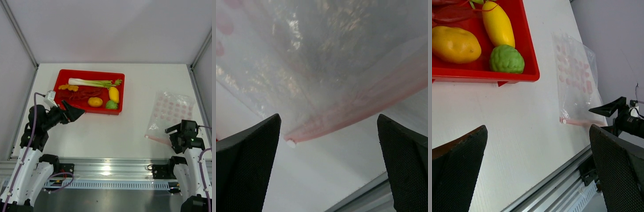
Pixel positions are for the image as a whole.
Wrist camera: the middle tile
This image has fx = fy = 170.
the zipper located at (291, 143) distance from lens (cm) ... 28.9
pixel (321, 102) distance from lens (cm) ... 22.1
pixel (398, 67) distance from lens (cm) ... 16.2
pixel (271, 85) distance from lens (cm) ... 24.4
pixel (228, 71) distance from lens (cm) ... 27.0
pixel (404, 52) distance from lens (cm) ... 15.4
